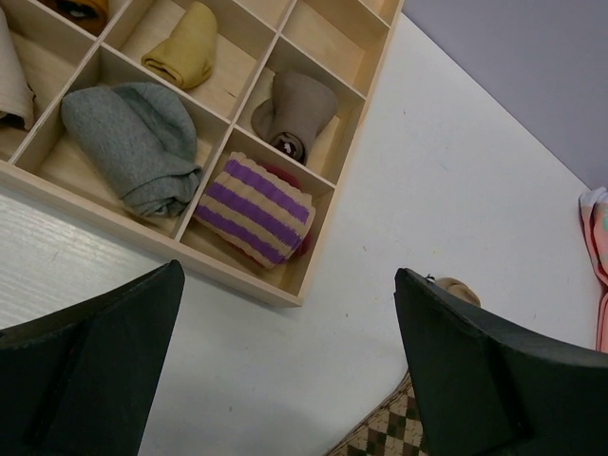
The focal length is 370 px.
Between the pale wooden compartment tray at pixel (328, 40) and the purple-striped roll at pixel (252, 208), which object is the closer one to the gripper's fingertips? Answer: purple-striped roll
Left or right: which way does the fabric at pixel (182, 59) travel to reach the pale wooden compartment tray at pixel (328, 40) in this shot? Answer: right
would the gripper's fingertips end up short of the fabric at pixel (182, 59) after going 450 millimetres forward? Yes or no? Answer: no
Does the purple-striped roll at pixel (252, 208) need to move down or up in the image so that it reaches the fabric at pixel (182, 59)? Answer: up
